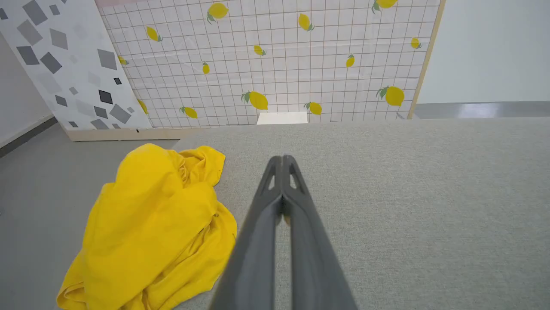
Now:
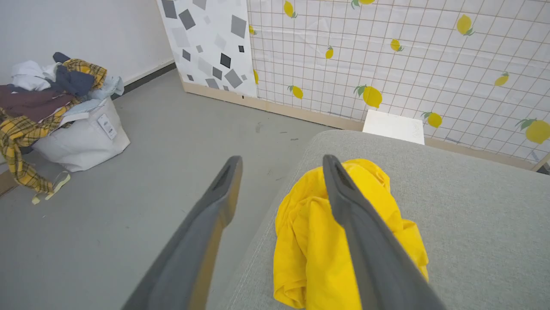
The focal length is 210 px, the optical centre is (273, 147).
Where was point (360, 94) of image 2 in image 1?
[247, 100]
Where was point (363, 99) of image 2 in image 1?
[252, 104]
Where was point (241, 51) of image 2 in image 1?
[118, 83]
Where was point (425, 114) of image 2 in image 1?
[306, 105]
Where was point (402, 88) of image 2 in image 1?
[279, 87]
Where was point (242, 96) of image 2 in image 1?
[136, 130]
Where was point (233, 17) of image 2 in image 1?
[100, 51]
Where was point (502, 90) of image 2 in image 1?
[354, 69]
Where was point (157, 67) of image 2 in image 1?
[38, 122]
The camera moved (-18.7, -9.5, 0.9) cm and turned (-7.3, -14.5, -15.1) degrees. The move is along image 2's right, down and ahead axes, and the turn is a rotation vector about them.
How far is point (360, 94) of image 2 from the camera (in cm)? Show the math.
In image 1: (247, 100)
Lens distortion: small
Without the rotation = (247, 100) rotated by (7.3, 14.5, 15.1) degrees = (317, 72)
Disparity in x = 317 - 360 = -43 px
Pixels from centre = 317 - 273 = 44 px
Depth = (focal length * move right - pixels from centre * move ahead) / disparity = (210 * (-18.7) - 44 * 0.9) / (-43) = (-3927 - 39.6) / (-43) = -3966.6 / (-43) = 92.2 cm
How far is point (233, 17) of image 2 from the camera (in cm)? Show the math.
In image 1: (100, 51)
Lens distortion: too large to triangulate
Depth by eye ~ 92.7 cm
